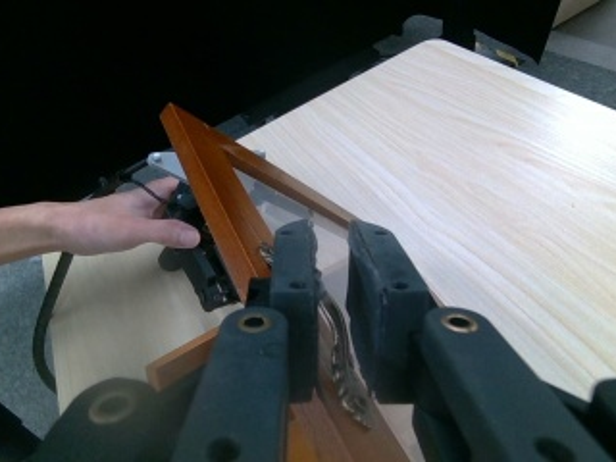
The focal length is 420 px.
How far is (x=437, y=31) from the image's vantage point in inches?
66.68

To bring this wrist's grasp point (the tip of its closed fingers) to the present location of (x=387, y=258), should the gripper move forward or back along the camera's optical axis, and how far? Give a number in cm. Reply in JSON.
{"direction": "back", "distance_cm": 2.3}

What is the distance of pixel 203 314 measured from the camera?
383mm

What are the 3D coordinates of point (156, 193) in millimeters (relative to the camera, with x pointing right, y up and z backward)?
(-123, 31, -338)

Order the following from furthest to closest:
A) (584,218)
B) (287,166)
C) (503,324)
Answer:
(287,166)
(584,218)
(503,324)

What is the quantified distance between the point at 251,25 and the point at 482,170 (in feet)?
3.063

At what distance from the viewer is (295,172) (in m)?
0.481

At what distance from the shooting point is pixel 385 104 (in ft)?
1.723

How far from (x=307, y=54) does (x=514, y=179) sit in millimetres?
1038

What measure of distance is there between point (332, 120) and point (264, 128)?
0.293ft

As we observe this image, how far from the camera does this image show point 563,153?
41.4cm

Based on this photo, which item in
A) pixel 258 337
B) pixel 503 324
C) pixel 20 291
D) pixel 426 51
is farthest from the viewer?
pixel 20 291

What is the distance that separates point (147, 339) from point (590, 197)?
0.417 meters

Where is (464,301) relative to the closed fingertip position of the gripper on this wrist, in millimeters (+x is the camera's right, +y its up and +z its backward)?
(120, -50, -225)

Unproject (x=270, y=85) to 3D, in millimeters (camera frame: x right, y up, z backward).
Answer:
(-116, 447, -1282)

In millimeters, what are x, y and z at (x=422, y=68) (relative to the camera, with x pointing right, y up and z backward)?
(152, 216, -559)

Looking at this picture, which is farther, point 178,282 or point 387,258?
point 178,282

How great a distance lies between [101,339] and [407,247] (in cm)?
30.1

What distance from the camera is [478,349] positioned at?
0.214 feet

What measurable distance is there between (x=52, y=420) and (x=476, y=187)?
1.227 metres

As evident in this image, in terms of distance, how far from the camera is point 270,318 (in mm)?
73

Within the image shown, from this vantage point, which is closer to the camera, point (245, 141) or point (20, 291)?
point (245, 141)

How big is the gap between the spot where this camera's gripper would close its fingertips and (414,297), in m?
0.038

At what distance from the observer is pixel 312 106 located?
21.96 inches

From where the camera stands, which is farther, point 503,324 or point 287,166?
point 287,166

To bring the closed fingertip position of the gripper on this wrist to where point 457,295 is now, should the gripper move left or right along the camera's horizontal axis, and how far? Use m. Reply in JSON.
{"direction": "right", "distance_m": 0.115}

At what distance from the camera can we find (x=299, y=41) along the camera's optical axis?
1.252 meters
